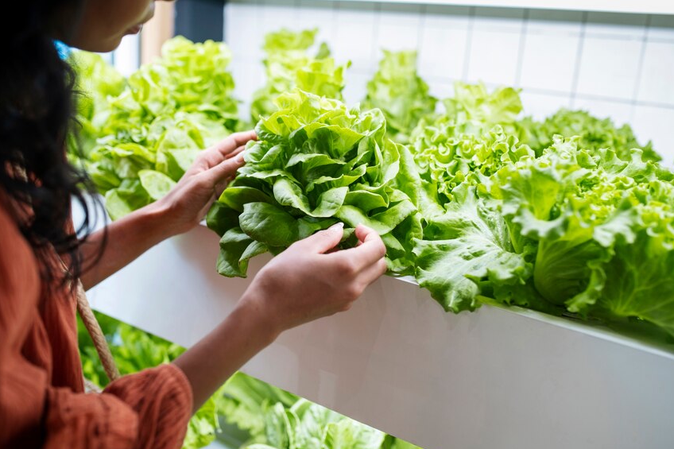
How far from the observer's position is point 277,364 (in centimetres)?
106

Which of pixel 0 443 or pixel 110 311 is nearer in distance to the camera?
pixel 0 443

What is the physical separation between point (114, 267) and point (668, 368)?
86cm

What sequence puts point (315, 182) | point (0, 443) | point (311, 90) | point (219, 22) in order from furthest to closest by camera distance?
point (219, 22) → point (311, 90) → point (315, 182) → point (0, 443)

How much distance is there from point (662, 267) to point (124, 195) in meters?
1.00

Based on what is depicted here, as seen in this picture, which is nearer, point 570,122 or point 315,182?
point 315,182

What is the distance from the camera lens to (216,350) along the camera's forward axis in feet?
2.26

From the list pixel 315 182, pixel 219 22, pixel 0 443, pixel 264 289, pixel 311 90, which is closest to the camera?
pixel 0 443

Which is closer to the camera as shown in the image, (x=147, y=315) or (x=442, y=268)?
(x=442, y=268)

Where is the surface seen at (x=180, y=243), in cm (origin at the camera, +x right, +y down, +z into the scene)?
(-30, 4, 115)

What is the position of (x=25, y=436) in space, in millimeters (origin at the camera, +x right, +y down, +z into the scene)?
(-299, 204, 571)

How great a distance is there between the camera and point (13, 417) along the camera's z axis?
55 centimetres

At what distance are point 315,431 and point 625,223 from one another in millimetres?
838

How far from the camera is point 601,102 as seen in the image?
1.45 metres

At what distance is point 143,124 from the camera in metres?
1.34

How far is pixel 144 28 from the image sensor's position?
6.59 ft

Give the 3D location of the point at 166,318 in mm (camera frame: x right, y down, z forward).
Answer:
(-349, 192, 1222)

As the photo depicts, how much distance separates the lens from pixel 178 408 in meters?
0.64

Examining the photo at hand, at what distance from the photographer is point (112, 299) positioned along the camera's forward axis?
4.42 feet

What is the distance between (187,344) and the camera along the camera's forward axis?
3.89 feet

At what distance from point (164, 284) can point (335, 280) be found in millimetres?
610

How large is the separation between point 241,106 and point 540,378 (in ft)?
4.90

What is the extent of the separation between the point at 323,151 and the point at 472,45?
0.87 metres
